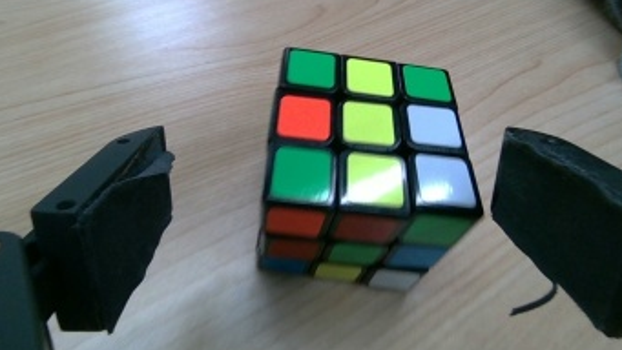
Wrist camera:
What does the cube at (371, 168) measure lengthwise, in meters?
0.076 meters

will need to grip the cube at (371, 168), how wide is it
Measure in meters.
0.052 meters

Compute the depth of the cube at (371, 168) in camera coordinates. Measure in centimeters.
10.8 centimeters

